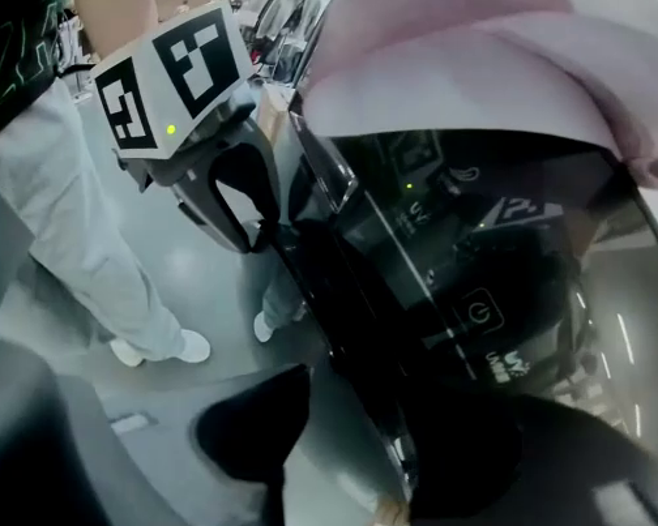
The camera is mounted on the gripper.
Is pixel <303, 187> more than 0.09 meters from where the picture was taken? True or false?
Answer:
True
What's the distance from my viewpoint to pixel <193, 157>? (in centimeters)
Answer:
12.0
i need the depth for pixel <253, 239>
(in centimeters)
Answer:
19.9
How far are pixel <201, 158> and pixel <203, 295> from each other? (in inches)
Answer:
30.8
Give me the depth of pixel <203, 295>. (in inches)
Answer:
29.5
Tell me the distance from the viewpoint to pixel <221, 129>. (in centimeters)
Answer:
12.6
